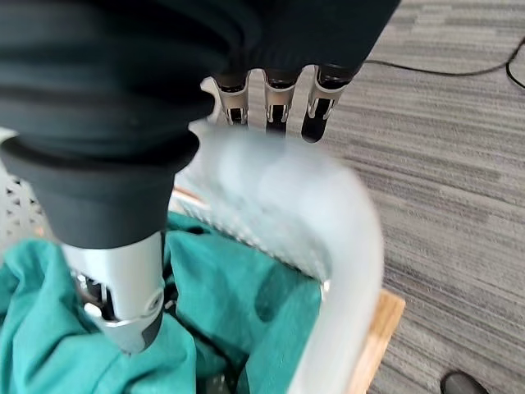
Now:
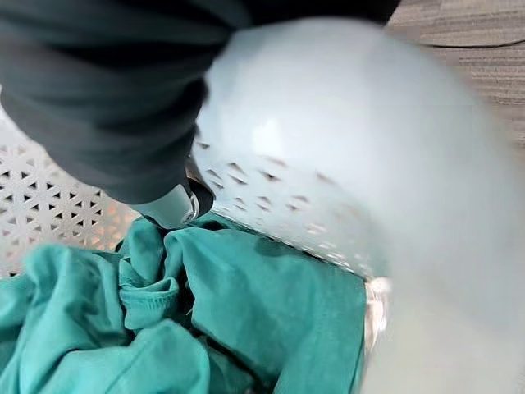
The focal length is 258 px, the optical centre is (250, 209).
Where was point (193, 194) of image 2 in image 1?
moved
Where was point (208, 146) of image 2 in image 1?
moved
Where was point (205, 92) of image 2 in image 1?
moved
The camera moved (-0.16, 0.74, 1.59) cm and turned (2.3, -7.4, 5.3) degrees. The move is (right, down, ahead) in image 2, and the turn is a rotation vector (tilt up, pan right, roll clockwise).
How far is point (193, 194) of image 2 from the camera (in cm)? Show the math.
Same point in image 1: it moved, so can't triangulate
Depth ≈ 10.2 cm
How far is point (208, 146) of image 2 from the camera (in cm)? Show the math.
Same point in image 1: it moved, so can't triangulate
Depth ≈ 7.8 cm
